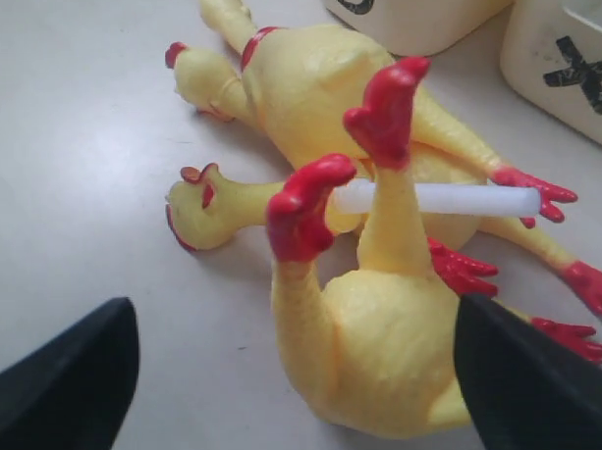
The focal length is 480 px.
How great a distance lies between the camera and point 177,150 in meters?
0.397

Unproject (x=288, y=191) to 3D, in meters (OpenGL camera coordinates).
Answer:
(-0.003, 0.008, -0.112)

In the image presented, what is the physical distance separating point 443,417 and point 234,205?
166mm

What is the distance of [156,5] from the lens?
48.8 centimetres

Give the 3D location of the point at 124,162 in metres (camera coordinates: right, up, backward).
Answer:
(-0.145, 0.052, -0.395)

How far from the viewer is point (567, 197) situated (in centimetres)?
22.8

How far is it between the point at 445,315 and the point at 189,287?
7.75 inches

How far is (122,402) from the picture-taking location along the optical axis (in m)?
0.109

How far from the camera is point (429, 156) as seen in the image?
0.941 ft

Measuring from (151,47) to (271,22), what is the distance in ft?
0.388

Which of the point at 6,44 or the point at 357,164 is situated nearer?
the point at 357,164

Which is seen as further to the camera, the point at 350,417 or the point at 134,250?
the point at 134,250

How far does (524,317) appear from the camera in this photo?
305 millimetres

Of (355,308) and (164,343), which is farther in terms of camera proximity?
(164,343)

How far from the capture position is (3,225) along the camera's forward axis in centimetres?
37.3

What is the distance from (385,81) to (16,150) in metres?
0.386

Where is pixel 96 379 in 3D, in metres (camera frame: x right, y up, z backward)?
(-0.040, -0.030, -0.097)

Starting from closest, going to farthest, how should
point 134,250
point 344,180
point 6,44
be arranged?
point 344,180
point 134,250
point 6,44

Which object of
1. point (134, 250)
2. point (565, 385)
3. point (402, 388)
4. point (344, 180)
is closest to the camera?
point (565, 385)

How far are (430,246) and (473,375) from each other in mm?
140

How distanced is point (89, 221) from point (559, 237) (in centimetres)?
34.1

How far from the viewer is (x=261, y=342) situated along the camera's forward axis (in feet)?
1.040

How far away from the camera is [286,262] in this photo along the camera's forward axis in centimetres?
13.8
